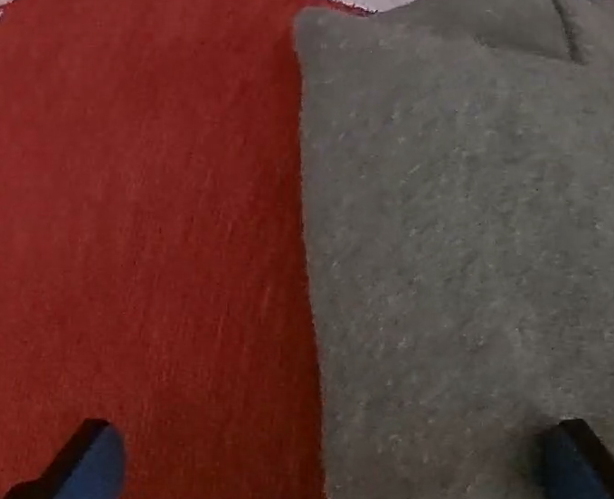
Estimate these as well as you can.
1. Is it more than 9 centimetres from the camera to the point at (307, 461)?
yes
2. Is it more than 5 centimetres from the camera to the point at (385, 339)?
yes
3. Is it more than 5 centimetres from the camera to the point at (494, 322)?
yes
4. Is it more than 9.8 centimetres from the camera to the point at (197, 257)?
yes
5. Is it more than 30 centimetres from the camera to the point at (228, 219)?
no
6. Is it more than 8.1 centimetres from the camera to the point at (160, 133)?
yes
